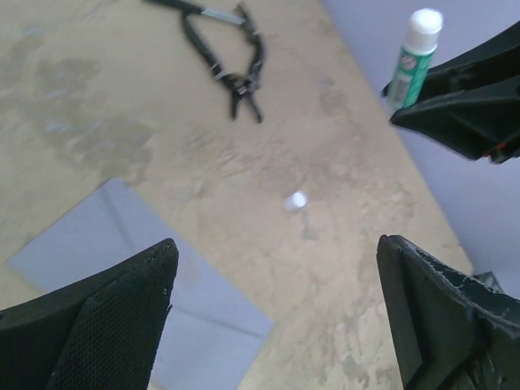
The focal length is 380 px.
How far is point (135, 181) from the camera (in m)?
0.375
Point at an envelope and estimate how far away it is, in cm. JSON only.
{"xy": [218, 328], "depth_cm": 37.0}
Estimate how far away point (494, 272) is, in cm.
77.5
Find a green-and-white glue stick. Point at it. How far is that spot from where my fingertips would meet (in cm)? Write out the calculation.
Where the fingertips would meet: pixel (283, 242), depth ≈ 14.8 cm
Green-and-white glue stick: pixel (425, 27), depth ≈ 20.5 cm
Forward = object depth - fingertip depth = 20.5 - 14.8 = 5.7 cm
Right of the fingertips ≈ 7.3 cm
Down from the fingertips ≈ -10.7 cm
Straight-line distance = √(forward² + right² + down²) = √(5.7² + 7.3² + (-10.7)²) = 14.2 cm
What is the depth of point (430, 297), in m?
0.100
